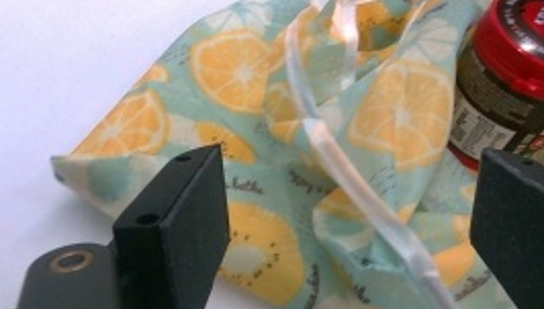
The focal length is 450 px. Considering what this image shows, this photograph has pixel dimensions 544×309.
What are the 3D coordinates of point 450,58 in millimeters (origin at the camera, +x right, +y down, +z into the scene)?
(76, -41, 185)

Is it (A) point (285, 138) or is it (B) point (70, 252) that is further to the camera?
(A) point (285, 138)

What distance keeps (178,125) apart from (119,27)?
0.113 m

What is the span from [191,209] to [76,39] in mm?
214

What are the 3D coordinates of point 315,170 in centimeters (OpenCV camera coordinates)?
(2.0, 0.8, 20.2)

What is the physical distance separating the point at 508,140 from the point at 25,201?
225 mm

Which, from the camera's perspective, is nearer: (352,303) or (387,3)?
(352,303)

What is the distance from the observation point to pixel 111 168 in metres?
0.177

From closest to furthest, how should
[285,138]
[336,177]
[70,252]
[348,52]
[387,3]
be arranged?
[70,252] < [336,177] < [285,138] < [348,52] < [387,3]

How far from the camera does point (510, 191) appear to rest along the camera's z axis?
0.285 feet

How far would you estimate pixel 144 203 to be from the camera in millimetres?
85

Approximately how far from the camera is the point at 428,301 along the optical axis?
0.130 metres

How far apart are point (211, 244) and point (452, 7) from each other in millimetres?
175

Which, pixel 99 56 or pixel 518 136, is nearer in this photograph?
pixel 518 136

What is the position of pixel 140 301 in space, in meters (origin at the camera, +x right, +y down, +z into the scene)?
(-0.023, 0.026, 0.079)

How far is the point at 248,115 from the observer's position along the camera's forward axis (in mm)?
215

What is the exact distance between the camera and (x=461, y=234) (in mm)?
165

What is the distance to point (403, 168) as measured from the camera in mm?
156

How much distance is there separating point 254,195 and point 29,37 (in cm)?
16.9

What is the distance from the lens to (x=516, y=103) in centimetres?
19.6

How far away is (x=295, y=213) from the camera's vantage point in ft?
0.605

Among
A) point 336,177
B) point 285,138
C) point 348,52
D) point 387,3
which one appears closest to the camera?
point 336,177

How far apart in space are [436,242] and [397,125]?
47 millimetres
